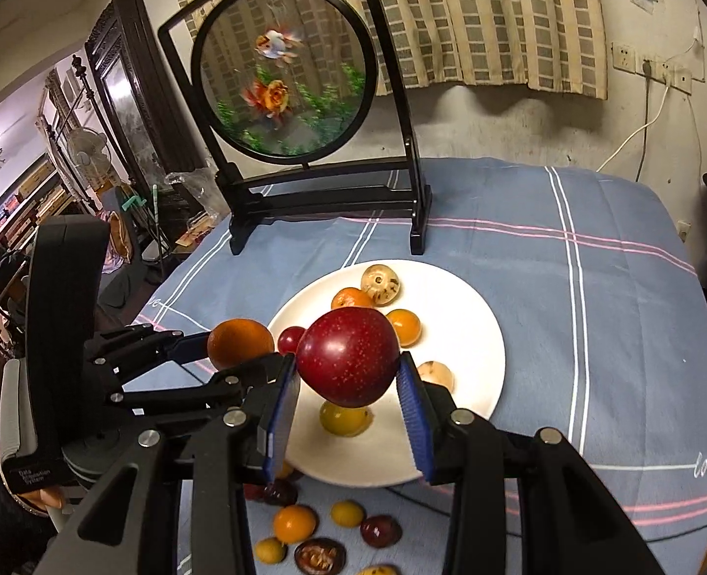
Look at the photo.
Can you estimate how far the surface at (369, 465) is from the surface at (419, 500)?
Estimated: 5.5 centimeters.
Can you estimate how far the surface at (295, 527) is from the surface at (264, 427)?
Estimated: 19.8 centimeters.
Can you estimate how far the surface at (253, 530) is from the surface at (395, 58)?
Estimated: 53.0 centimeters.
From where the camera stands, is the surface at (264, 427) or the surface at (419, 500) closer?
The surface at (264, 427) is nearer the lens.
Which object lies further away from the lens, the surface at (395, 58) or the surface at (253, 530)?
I think the surface at (395, 58).
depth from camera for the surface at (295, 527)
Maybe 18.9 centimeters.
